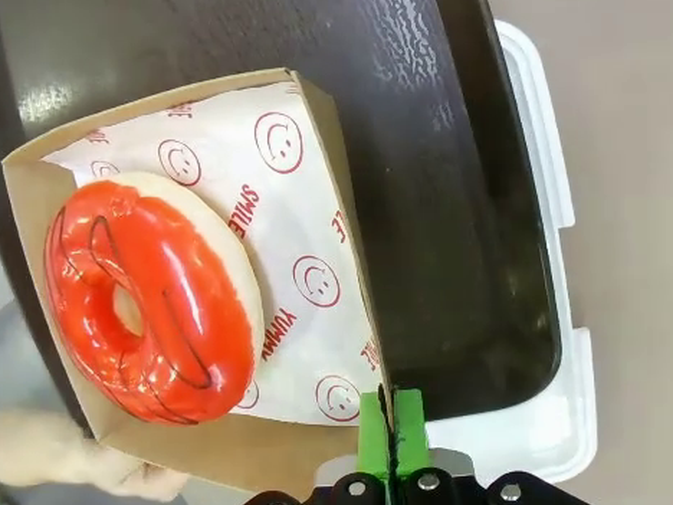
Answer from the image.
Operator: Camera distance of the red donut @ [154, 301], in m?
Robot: I'd say 0.142 metres.
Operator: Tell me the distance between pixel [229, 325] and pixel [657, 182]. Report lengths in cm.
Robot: Close to 41.0 centimetres.
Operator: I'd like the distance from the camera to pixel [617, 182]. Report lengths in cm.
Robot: It's 40.5 centimetres away.
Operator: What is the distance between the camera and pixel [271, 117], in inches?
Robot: I'd estimate 5.6 inches.
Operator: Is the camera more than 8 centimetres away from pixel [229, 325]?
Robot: Yes
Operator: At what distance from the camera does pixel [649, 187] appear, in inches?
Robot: 15.7 inches, roughly.
